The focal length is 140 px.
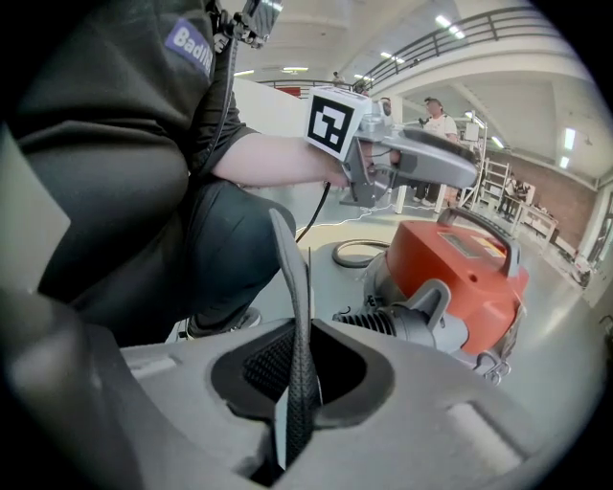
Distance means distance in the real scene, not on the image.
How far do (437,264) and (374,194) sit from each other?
135 mm

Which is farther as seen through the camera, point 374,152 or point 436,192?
point 436,192

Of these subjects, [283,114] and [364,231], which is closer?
[364,231]

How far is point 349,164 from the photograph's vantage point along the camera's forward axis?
6.37 inches

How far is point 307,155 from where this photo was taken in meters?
0.184

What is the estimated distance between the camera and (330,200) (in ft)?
6.024

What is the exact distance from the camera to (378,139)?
0.126 meters

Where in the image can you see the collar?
(299, 317)

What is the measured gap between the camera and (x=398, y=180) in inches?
7.29

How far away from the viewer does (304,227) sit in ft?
3.817

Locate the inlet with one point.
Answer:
(383, 322)

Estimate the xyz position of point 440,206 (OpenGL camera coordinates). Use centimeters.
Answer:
(161.7, 49.2, -136.9)

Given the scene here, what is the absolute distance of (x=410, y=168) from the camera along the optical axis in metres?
0.134

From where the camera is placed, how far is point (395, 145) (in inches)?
4.86

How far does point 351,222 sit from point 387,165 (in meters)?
1.074

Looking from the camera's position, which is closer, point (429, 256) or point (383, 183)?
point (429, 256)

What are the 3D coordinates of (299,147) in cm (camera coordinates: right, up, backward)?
(-1.3, 14.0, -18.1)

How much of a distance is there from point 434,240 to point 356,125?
0.151 metres
